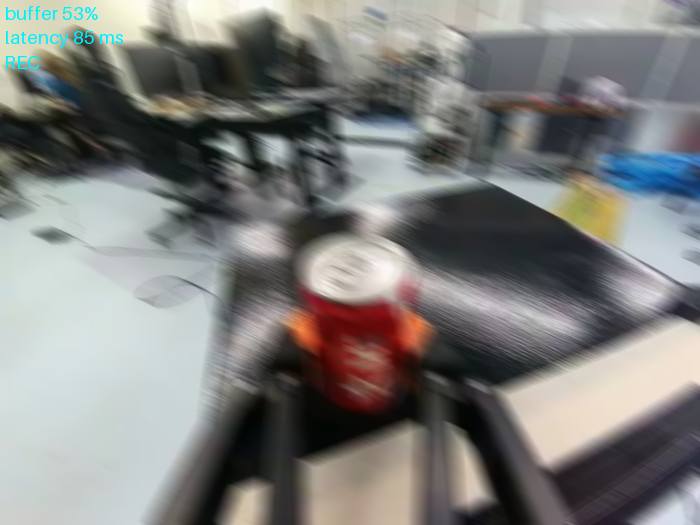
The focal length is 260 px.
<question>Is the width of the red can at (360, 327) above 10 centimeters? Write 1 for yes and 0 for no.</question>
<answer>0</answer>
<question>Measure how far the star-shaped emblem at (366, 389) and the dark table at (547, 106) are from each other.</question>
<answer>297.4 centimeters.</answer>
